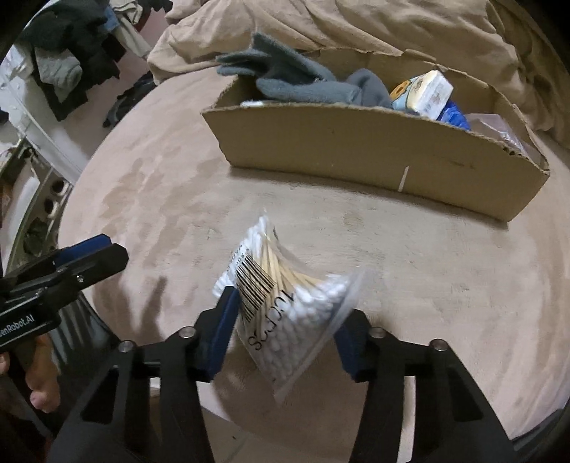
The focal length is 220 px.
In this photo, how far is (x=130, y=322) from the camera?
15.2 cm

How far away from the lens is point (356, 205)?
146 millimetres

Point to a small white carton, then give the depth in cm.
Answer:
(428, 93), 10.5 cm

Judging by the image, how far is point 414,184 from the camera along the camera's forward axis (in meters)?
0.13

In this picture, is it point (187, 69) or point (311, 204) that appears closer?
point (311, 204)

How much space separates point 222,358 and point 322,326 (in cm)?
4.3

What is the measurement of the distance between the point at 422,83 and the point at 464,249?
123 mm

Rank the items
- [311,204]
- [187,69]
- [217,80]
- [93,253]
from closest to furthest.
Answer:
[93,253] → [311,204] → [217,80] → [187,69]

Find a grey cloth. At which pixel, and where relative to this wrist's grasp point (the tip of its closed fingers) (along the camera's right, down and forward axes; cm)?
(303, 86), offset (1.3, -13.1, -1.1)

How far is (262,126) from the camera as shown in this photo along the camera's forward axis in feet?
0.42

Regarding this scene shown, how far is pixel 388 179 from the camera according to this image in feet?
0.44

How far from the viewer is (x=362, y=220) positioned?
14.0 centimetres

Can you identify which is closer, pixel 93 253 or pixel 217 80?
pixel 93 253

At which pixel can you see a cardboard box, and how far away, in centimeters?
[356,153], 12.4 centimeters

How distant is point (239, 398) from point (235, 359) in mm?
29

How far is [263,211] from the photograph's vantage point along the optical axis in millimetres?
161

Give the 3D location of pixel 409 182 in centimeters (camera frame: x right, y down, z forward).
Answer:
(8.6, -3.4, 12.7)

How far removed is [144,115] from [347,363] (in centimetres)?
48.8

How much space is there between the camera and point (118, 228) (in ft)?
0.66

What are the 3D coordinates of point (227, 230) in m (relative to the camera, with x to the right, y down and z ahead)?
(-0.040, -0.002, 0.162)
